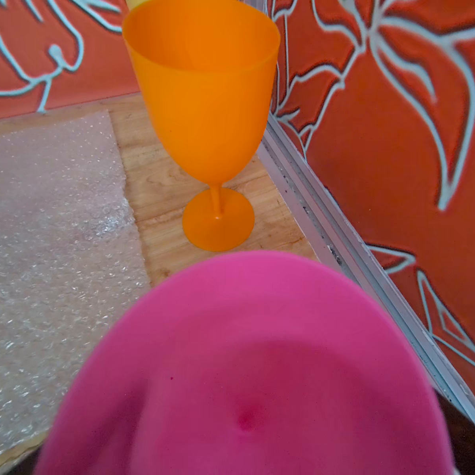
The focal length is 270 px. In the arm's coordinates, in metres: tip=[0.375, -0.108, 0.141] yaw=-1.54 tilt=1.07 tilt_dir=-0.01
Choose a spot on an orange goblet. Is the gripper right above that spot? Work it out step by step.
Orange goblet: at (204, 46)
Spot straight below the gripper: (257, 408)
Gap right in the image ≈ -0.048 m
Gap up in the image ≈ 0.185 m
Image right, in the arm's axes = (cos(yaw), sin(yaw)) = (cos(-1.54), sin(-1.54)) = (0.031, -1.000)
Image up, in the arm's axes = (-sin(yaw), cos(yaw)) = (1.000, 0.031)
Move = gap right * image right + gap up * image up = -0.048 * (0.031, -1.000) + 0.185 * (1.000, 0.031) = (0.184, 0.054) m
Goal = tip + move = (0.375, -0.108) + (0.184, 0.054) = (0.559, -0.054) m
Length of the move = sqrt(0.184^2 + 0.054^2) = 0.192 m
Lined up (within 0.02 m)? 0.192 >= 0.02, so no
